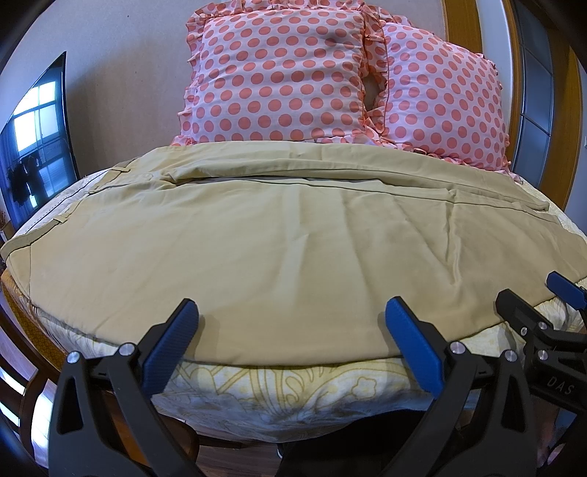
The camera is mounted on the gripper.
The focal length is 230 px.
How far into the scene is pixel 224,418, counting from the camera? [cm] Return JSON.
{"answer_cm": 9.4}
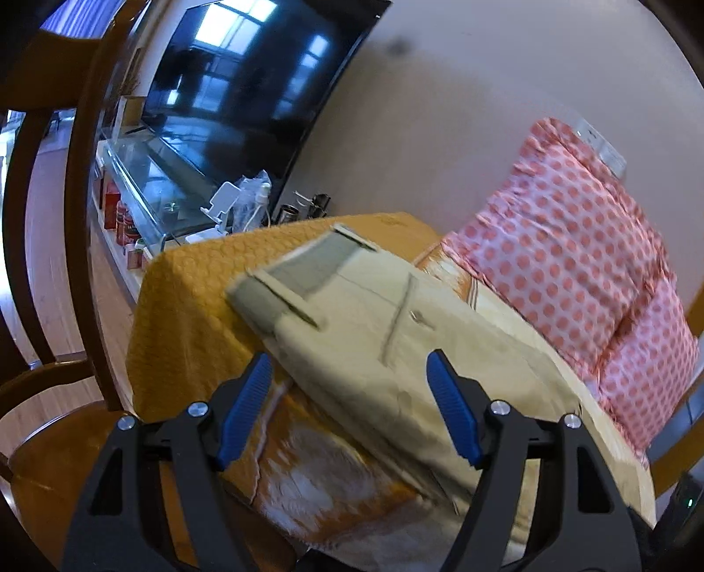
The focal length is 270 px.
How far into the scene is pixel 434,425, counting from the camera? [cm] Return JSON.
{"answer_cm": 12.6}
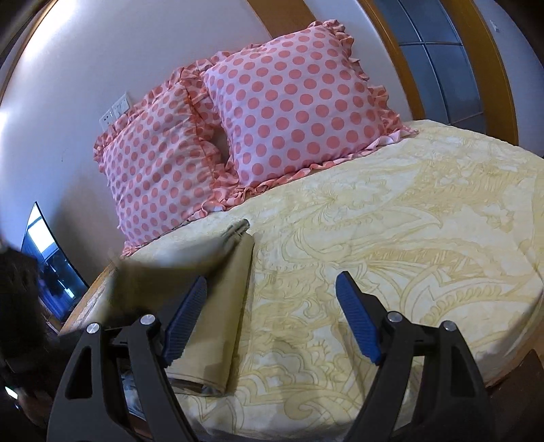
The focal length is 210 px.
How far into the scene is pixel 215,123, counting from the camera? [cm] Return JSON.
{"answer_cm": 54.1}
